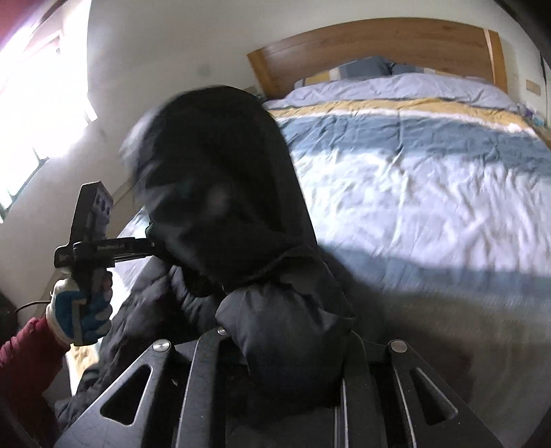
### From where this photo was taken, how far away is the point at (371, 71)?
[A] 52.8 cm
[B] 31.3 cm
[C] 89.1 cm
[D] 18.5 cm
[C] 89.1 cm

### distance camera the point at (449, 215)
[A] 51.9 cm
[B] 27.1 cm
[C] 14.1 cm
[B] 27.1 cm

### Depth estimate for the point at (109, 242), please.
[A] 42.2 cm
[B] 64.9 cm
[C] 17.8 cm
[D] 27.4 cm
[C] 17.8 cm

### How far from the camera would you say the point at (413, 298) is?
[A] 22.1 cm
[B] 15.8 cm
[A] 22.1 cm

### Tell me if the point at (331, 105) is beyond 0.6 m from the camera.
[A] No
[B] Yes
[B] Yes

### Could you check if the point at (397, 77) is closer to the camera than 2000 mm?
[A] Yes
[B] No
[A] Yes

